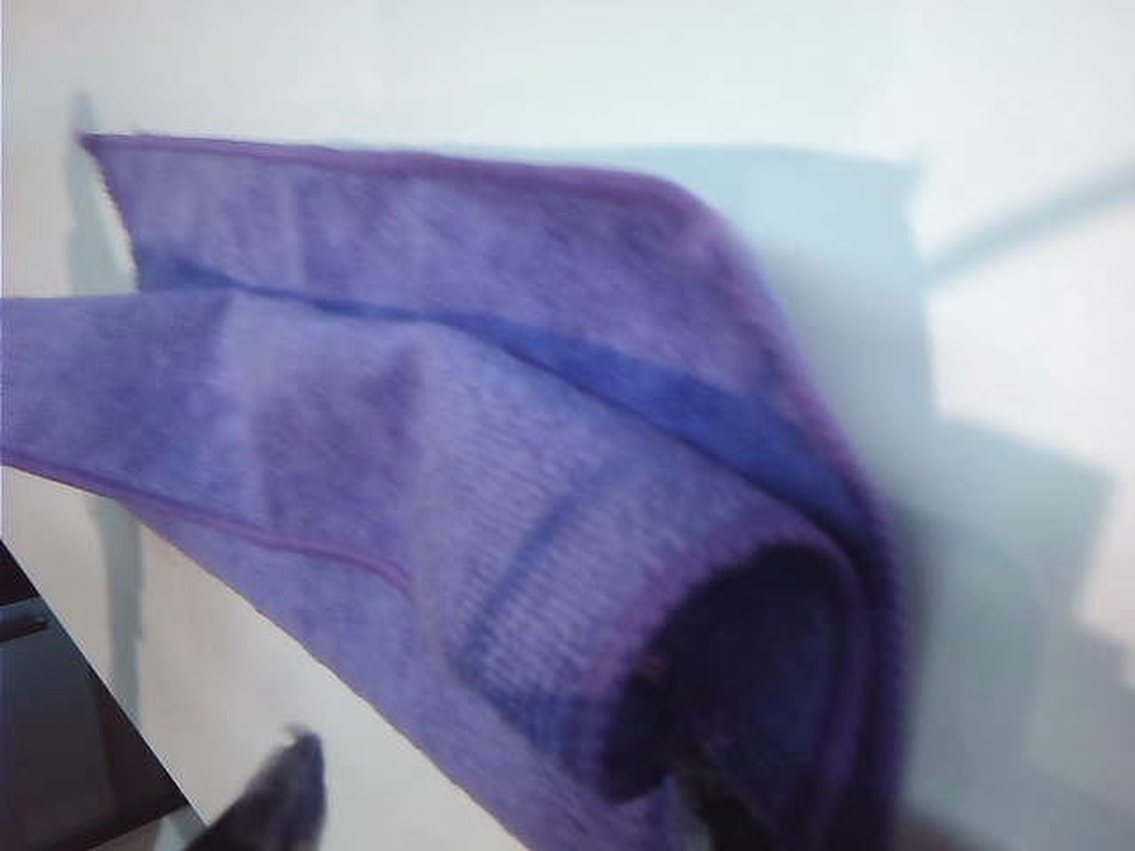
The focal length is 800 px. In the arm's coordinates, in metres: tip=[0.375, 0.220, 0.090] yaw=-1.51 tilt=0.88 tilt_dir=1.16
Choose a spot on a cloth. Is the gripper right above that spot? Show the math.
Cloth: at (483, 417)
Going straight down, the gripper lands at: (694, 647)
Gap right in the picture ≈ -0.038 m
Gap up in the picture ≈ 0.029 m
Picture right, in the arm's axes = (cos(yaw), sin(yaw)) = (cos(-1.51), sin(-1.51)) = (0.061, -0.998)
Picture up, in the arm's axes = (-sin(yaw), cos(yaw)) = (0.998, 0.061)
Move = gap right * picture right + gap up * picture up = -0.038 * (0.061, -0.998) + 0.029 * (0.998, 0.061) = (0.027, 0.040) m
New position = tip + move = (0.375, 0.220) + (0.027, 0.040) = (0.402, 0.260) m
Distance to move = sqrt(0.027^2 + 0.040^2) = 0.048 m
Lined up (within 0.02 m)? 0.048 >= 0.02, so no
